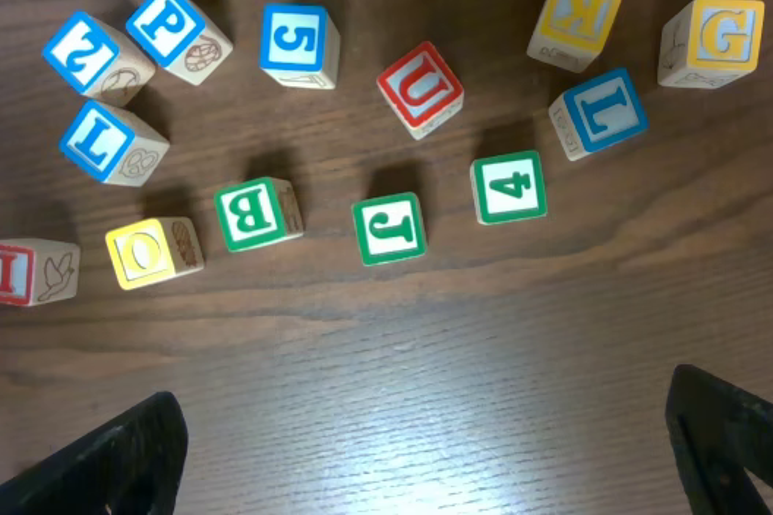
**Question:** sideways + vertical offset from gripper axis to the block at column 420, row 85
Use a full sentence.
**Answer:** Getting the TCP in line with the block at column 420, row 85 takes 0.3cm right and 4.9cm up.

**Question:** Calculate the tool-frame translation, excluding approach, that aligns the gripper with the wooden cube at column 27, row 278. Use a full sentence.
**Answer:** The in-plane displacement from the gripper axis to the wooden cube at column 27, row 278 amounts to 19.3cm left and 4.0cm down.

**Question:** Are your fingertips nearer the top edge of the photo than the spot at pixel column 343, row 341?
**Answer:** No.

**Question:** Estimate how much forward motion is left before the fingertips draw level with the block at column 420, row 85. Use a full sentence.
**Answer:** Measured along the approach axis, the fingertips are short of the block at column 420, row 85 by 15.5cm.

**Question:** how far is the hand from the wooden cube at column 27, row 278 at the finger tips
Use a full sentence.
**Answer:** The wooden cube at column 27, row 278 sits 23.8cm from the gripper's fingertips.

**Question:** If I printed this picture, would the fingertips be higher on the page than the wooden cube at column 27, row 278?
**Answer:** No.

